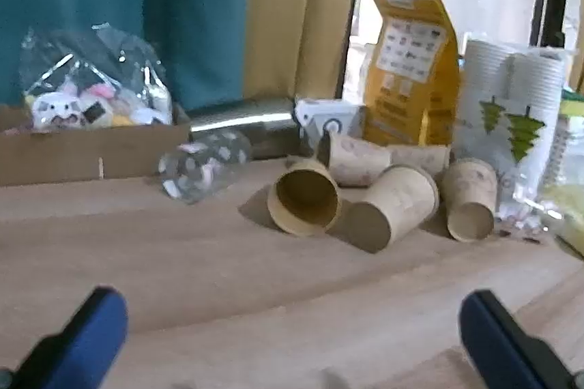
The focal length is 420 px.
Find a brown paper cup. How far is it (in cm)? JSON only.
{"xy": [301, 200], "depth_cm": 44.6}
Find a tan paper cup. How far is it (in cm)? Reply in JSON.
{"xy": [404, 197], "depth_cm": 39.8}
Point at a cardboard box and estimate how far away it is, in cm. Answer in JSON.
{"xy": [21, 154], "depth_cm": 41.0}
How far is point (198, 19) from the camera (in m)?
0.509
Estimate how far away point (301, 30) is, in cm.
57.8
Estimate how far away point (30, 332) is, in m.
0.238
